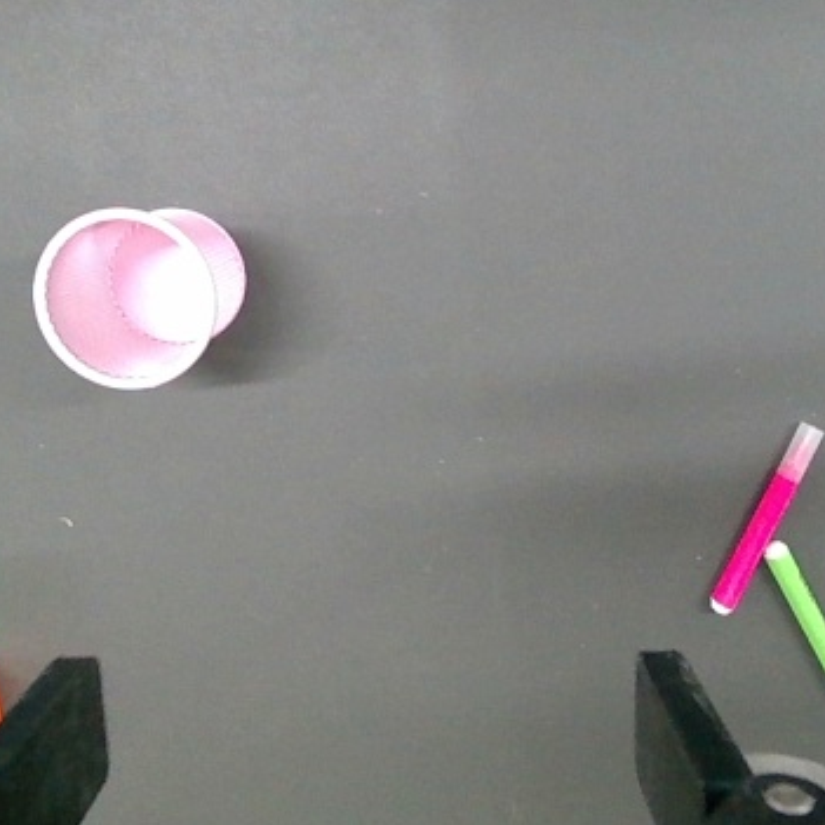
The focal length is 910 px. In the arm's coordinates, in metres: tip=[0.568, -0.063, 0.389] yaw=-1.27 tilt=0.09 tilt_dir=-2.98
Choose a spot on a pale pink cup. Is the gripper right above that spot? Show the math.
Pale pink cup: pixel (137, 287)
Where the gripper would land: (420, 360)
Error right in the image: about -0.167 m
Error up in the image: about 0.048 m
Image right, in the arm's axes = (cos(yaw), sin(yaw)) = (cos(-1.27), sin(-1.27)) = (0.296, -0.955)
Image up, in the arm's axes = (-sin(yaw), cos(yaw)) = (0.955, 0.296)
Move = error right * image right + error up * image up = -0.167 * (0.296, -0.955) + 0.048 * (0.955, 0.296) = (-0.004, 0.174) m
Goal = tip + move = (0.568, -0.063) + (-0.004, 0.174) = (0.564, 0.111) m
Distance to move = sqrt((-0.004)^2 + 0.174^2) = 0.174 m
Lined up (within 0.02 m)? 0.174 >= 0.02, so no
